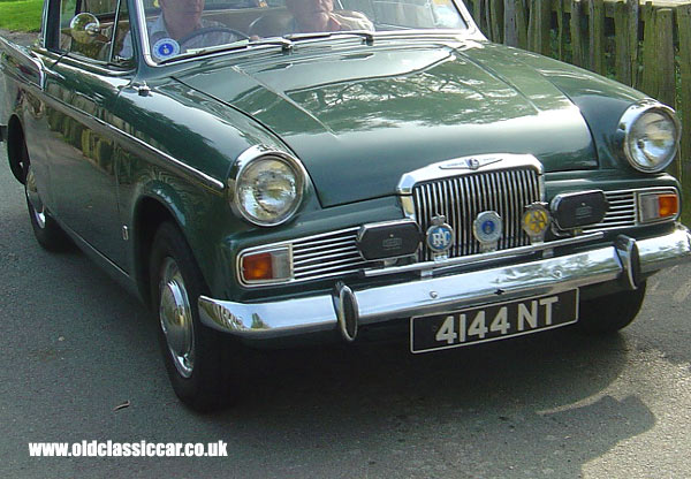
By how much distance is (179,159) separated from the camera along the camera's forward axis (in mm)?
3855

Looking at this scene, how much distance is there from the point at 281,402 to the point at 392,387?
43 cm

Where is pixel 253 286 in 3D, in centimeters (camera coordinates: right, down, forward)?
(-30, 15, 354)

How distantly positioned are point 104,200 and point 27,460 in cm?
128

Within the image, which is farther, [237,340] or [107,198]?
[107,198]

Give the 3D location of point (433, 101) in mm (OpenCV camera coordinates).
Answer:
(327, -511, 4035)

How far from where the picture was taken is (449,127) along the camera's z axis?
3.82m

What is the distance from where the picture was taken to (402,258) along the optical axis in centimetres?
361

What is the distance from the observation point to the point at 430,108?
13.0 feet

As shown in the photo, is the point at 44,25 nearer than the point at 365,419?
No

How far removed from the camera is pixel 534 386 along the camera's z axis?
4.17 metres

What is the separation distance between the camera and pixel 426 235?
3.62 metres

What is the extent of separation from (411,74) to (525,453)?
1606mm

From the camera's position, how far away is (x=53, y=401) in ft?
14.3

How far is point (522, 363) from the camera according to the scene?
14.5ft

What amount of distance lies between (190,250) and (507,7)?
5.18 metres

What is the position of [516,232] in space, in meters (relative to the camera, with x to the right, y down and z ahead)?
(0.59, -0.03, 3.75)

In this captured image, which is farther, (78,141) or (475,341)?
(78,141)

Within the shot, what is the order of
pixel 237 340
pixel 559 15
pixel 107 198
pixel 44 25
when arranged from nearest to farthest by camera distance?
1. pixel 237 340
2. pixel 107 198
3. pixel 44 25
4. pixel 559 15

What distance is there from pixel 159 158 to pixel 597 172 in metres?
1.60

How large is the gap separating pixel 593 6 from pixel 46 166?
11.6ft

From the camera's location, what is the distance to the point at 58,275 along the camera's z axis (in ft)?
20.1

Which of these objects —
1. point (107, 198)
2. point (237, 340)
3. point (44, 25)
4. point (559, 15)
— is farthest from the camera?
point (559, 15)
